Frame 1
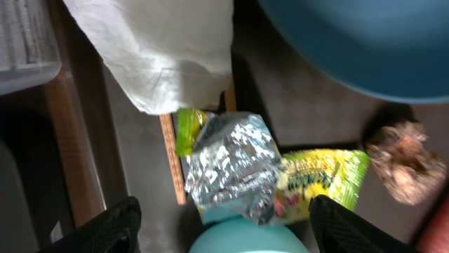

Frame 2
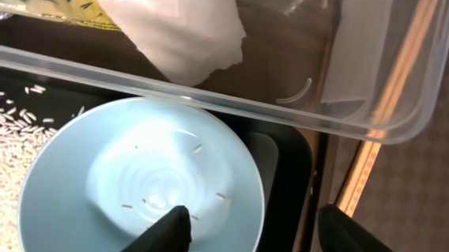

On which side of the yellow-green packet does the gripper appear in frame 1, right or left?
Left
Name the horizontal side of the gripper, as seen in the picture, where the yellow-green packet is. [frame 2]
Left
